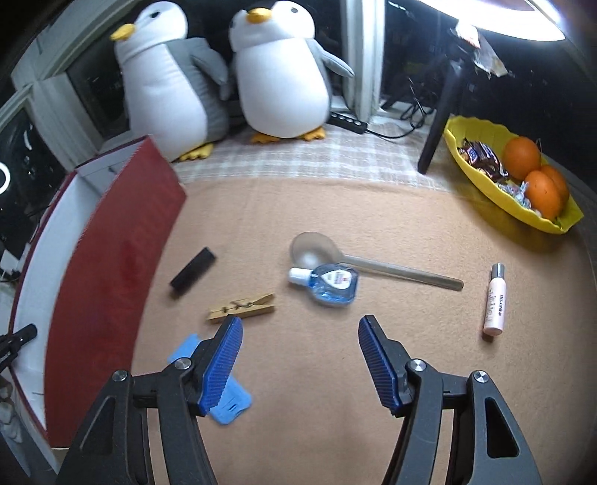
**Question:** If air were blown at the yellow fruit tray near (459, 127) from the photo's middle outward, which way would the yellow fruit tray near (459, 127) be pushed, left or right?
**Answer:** right

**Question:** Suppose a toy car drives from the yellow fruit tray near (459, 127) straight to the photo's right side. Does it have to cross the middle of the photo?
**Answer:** no

